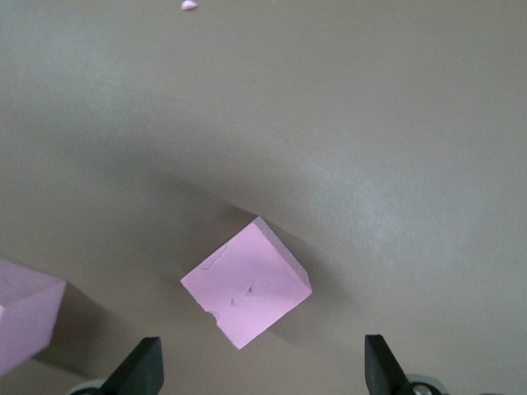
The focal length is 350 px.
If you want to line up with the tilted pink block, is it a left or a right move? Reply in plain English. -> Left.
Along the line the hand is pointing, how far ahead of the fingertips does the tilted pink block lie? A rough figure will do. Reply in plain English. -> Approx. 0.05 metres.
